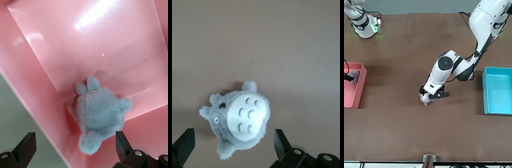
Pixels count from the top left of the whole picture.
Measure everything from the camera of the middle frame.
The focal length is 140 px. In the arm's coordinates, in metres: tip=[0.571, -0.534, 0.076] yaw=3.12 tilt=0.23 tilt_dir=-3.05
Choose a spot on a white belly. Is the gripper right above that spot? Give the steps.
White belly: pixel (240, 117)
Spot straight below the gripper: (233, 133)
Offset right in the image ≈ 0.010 m
Offset up in the image ≈ 0.020 m
Image right, in the arm's axes = (cos(yaw), sin(yaw)) = (cos(3.12), sin(3.12)) = (-1.000, 0.022)
Image up, in the arm's axes = (-sin(yaw), cos(yaw)) = (-0.022, -1.000)
Move = offset right × image right + offset up × image up = 0.010 × (-1.000, 0.022) + 0.020 × (-0.022, -1.000) = (-0.010, -0.020) m
Goal = tip + move = (0.571, -0.534) + (-0.010, -0.020) = (0.561, -0.554) m
Length of the move = √((-0.010)² + (-0.020)²) = 0.022 m
Lined up (within 0.02 m)? 0.022 ≥ 0.02, so no
